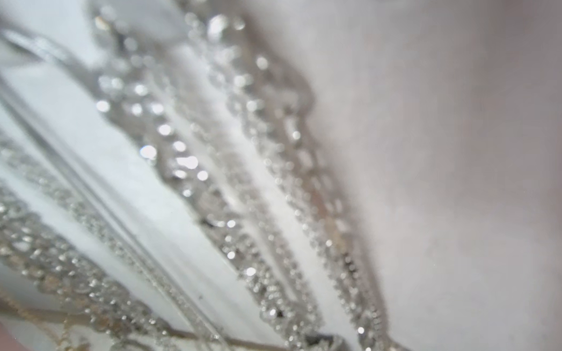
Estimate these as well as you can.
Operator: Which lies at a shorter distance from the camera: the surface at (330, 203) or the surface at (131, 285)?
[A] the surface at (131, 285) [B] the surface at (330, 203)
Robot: B
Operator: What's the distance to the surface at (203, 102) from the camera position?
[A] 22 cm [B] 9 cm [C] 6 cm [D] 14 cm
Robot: C
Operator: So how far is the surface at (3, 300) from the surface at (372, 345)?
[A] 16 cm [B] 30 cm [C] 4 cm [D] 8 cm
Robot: A
